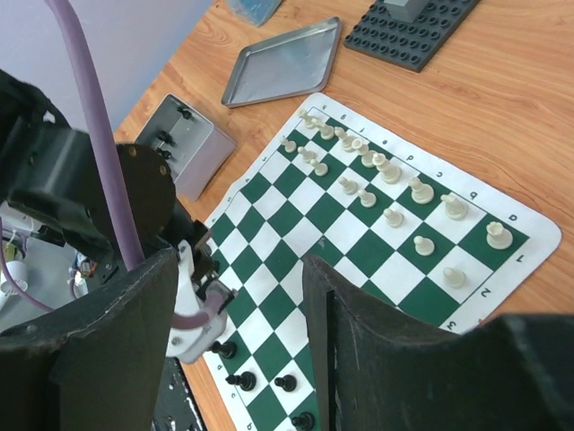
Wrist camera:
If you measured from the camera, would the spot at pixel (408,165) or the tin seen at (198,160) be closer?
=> the spot at pixel (408,165)
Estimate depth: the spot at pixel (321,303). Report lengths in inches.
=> about 3.9 inches
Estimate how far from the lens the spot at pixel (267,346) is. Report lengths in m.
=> about 0.410 meters
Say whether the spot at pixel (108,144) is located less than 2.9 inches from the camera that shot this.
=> no
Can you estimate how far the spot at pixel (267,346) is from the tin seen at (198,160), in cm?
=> about 27.7 centimeters
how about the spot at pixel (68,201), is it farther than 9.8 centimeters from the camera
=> yes
